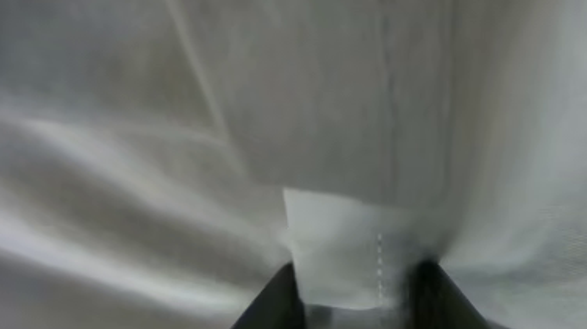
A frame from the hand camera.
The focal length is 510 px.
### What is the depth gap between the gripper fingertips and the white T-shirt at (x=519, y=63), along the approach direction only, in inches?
0.6 inches

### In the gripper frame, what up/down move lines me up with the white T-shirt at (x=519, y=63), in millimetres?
up 39 millimetres

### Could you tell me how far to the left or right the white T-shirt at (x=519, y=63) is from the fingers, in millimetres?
right 29 millimetres

